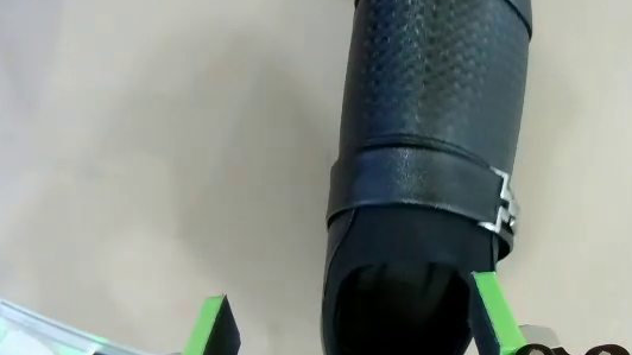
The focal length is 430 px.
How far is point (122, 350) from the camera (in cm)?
48.4
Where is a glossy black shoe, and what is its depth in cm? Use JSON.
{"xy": [422, 214], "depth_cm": 14.3}
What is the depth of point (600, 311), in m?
0.264
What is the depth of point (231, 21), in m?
0.208
